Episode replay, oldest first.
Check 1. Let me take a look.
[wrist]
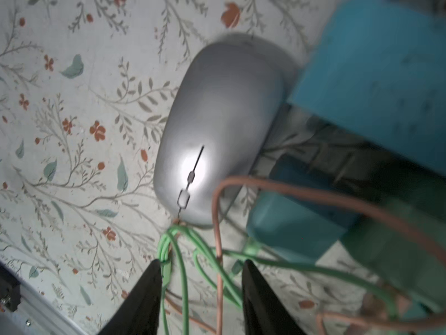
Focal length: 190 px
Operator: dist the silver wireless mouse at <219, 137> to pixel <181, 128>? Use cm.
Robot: 2.2 cm
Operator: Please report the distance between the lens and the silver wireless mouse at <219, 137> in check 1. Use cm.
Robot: 10.0 cm
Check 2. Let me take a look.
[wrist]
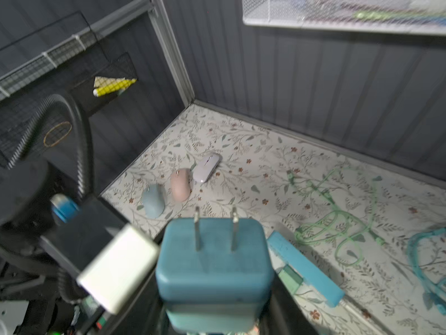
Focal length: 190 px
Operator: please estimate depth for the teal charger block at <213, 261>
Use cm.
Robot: 7.0 cm
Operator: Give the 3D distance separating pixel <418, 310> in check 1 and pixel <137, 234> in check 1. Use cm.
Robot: 19.4 cm
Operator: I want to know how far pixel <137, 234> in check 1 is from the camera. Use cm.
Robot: 16.9 cm
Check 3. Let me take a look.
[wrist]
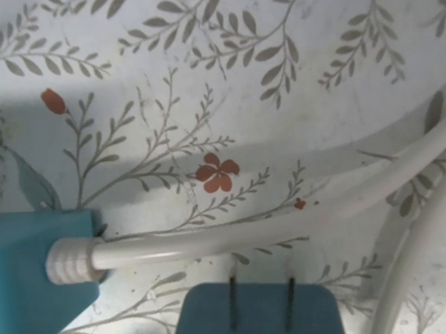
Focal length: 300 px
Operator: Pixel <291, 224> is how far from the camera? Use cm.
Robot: 10.6 cm
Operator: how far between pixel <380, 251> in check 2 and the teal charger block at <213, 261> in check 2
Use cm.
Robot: 50.8 cm
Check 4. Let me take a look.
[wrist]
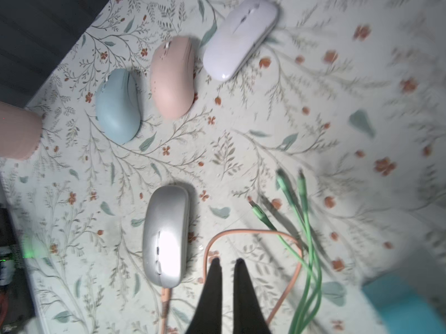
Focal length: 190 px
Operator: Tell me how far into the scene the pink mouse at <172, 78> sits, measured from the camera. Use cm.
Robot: 23.9 cm
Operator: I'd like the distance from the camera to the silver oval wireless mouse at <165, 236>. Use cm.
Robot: 22.0 cm
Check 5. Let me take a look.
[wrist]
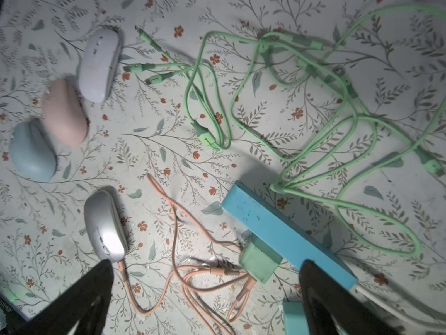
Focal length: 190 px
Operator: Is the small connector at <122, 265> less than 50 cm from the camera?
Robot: Yep
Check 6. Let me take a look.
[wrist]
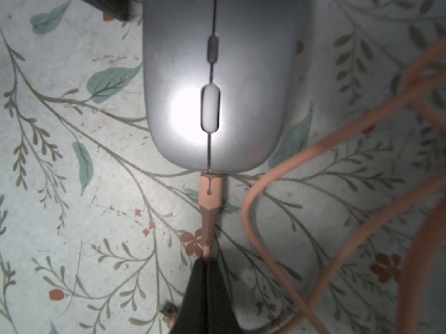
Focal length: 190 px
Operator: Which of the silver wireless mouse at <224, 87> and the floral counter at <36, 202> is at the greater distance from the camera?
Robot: The floral counter
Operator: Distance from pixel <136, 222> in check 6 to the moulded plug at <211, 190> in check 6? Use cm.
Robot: 4.7 cm
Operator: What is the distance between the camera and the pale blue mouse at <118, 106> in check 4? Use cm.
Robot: 26.6 cm
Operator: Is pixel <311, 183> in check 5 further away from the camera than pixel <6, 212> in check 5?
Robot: Nope
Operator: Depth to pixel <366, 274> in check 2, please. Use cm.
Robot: 40.2 cm
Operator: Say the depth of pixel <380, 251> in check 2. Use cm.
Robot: 41.8 cm
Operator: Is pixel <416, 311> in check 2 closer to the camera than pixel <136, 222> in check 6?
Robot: Nope
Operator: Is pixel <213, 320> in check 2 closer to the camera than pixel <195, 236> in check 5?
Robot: Yep
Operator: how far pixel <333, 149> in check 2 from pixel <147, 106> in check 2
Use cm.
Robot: 68.8 cm
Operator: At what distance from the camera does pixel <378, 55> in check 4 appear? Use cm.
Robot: 19.0 cm
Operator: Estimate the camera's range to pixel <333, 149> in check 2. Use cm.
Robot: 57.9 cm
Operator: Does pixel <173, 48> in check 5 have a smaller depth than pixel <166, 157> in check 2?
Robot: Yep
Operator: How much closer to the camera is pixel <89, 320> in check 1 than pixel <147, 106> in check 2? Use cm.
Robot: 51.6 cm
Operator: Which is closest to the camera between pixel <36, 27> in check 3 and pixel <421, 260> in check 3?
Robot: Pixel <421, 260> in check 3
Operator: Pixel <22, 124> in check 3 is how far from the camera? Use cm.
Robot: 12.5 cm
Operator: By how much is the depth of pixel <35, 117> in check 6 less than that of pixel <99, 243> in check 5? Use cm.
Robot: 18.8 cm
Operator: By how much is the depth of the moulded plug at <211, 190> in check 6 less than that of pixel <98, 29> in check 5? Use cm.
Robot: 20.8 cm
